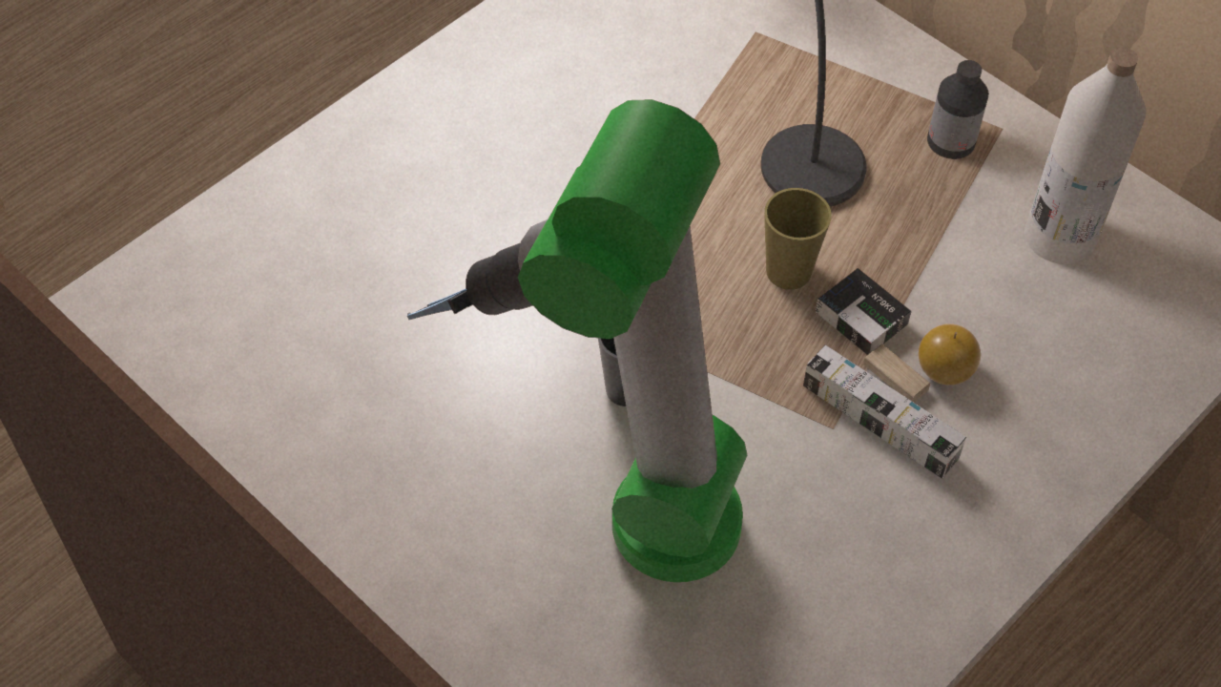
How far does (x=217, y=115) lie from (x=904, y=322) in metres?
1.75

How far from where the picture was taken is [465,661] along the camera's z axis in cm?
181.7

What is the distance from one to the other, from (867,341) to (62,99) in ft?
6.46

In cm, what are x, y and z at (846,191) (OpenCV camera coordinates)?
(29.3, -18.9, 216.8)

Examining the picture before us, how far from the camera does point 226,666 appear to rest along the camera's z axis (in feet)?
6.74

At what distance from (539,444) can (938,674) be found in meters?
0.50

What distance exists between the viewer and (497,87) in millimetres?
2287

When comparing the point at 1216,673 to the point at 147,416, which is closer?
the point at 147,416

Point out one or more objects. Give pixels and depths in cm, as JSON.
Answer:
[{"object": "box", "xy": [883, 411], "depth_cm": 194.6}, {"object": "bottle", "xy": [959, 112], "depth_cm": 215.4}]

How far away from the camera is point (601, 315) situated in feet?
4.94

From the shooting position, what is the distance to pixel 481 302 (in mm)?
1647

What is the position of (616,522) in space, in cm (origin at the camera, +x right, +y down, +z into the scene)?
(0.7, 18.8, 183.3)

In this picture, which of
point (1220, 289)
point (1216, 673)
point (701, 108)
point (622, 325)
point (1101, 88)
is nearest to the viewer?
point (622, 325)

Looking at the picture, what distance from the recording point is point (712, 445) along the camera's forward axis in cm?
175.7

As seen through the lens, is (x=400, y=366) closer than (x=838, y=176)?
Yes

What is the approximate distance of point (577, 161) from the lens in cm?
221.4

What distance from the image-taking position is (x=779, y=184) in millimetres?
2172

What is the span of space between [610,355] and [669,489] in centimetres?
20.4
